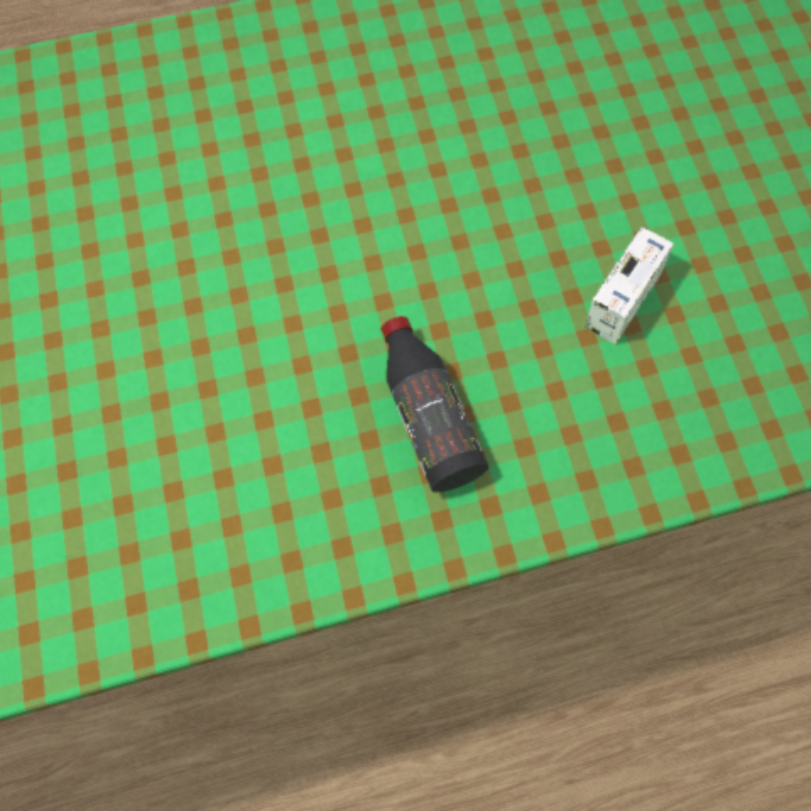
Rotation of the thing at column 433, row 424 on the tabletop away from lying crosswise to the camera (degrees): 69
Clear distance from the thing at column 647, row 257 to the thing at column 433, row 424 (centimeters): 15
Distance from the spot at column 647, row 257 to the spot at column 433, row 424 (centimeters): 27
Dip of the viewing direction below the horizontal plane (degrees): 69
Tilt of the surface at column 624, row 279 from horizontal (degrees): 0
